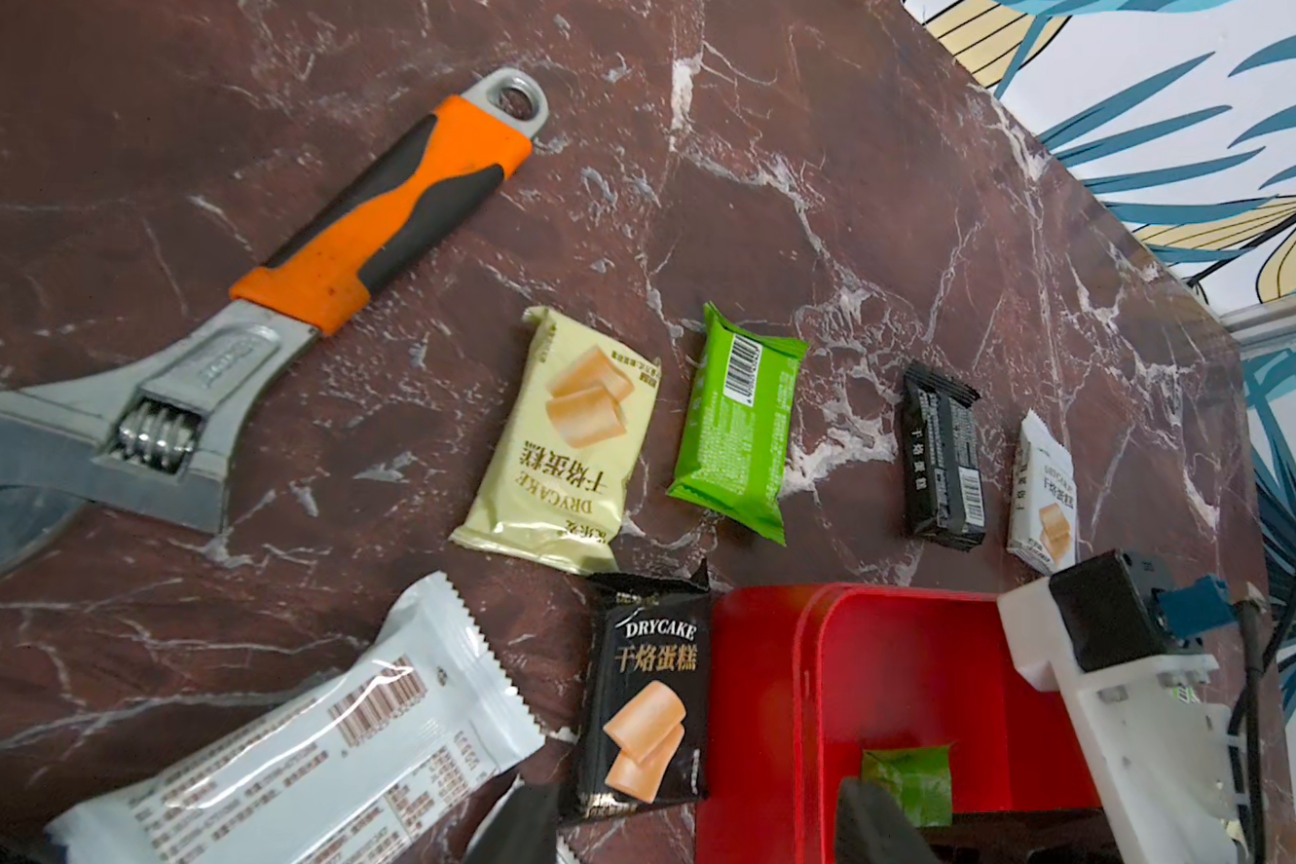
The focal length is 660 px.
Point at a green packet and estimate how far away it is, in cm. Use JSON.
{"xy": [731, 462], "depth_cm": 24.7}
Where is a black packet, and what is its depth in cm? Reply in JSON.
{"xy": [945, 510], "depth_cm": 31.1}
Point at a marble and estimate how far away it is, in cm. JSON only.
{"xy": [89, 60], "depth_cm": 17.0}
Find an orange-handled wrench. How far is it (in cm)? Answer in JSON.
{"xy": [465, 145], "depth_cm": 21.0}
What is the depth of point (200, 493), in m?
0.156
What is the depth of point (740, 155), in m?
0.300
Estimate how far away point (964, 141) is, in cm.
41.8
